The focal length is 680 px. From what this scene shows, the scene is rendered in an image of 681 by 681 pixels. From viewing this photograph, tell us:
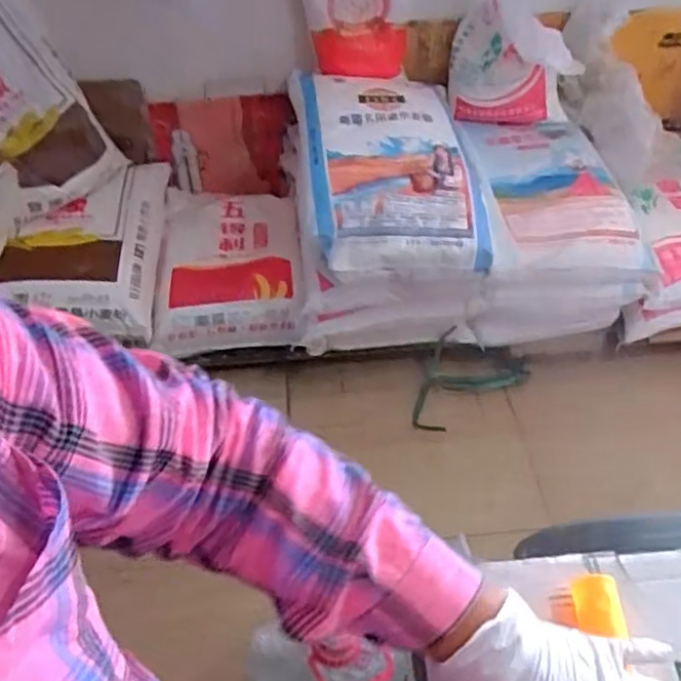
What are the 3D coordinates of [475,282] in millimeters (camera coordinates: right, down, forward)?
(299, -129, 1518)

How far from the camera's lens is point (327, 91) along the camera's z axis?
5.880 feet

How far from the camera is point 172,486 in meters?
0.356

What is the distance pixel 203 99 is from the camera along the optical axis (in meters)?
2.002

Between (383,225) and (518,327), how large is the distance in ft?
1.570

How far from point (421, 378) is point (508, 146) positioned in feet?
2.229

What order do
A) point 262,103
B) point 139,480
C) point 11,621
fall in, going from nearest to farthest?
1. point 11,621
2. point 139,480
3. point 262,103

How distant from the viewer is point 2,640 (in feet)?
0.745

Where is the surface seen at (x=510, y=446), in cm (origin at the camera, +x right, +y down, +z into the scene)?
(39.7, 24.9, 160.1)

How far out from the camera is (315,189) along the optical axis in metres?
1.590

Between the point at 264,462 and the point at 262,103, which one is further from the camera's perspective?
the point at 262,103

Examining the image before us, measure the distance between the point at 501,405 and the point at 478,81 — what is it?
0.864m

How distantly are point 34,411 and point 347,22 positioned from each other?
177.8 cm

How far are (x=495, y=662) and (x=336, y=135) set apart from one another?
150.6 centimetres

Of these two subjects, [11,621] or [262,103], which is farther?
[262,103]

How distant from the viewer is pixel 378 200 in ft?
4.948

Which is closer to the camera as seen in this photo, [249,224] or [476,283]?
[476,283]

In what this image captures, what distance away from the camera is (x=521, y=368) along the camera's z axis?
69.56 inches

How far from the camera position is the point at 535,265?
1564 millimetres

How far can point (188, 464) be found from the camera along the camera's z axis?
0.356m

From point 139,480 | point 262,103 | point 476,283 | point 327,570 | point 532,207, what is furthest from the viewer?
point 262,103

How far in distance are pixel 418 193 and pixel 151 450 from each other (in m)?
1.303

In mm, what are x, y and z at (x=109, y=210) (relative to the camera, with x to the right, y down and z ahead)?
(-631, -354, 1867)
